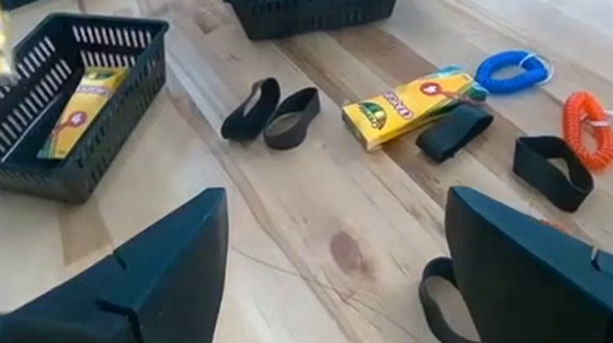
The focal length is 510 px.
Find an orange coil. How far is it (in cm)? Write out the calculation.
Location: (583, 110)
Endpoints: (567, 101), (611, 161)
Size in pixels = sqrt((611 - 567)^2 + (161 - 101)^2) = 74 px
True size: about 5.0 cm
Distance from the camera = focal length * true size / size in pixels = 510 * 5.0 / 74 = 34.5 cm
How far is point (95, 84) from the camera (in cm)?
40.1
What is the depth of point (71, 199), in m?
0.33
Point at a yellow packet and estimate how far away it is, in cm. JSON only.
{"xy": [101, 79], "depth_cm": 40.4}
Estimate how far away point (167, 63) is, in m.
0.45
